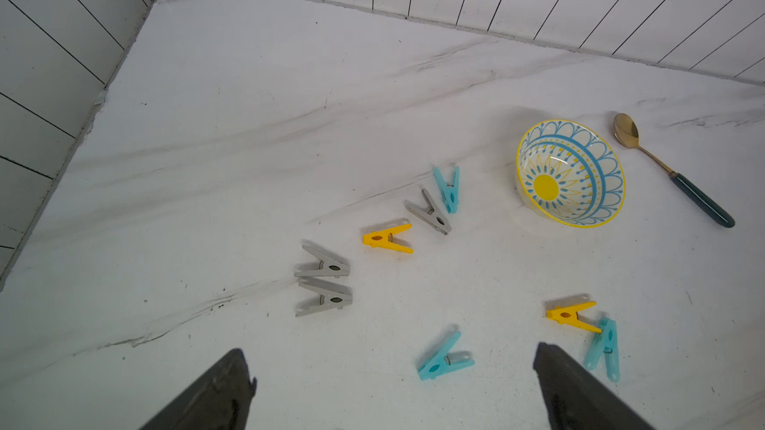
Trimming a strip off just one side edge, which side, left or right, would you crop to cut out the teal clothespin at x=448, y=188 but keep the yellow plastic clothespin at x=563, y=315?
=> Left
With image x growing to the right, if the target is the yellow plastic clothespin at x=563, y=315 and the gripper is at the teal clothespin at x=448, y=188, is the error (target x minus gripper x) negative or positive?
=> Positive
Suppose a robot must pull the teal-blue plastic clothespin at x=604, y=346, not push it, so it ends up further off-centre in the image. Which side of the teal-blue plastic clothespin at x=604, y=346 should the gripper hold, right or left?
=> Right
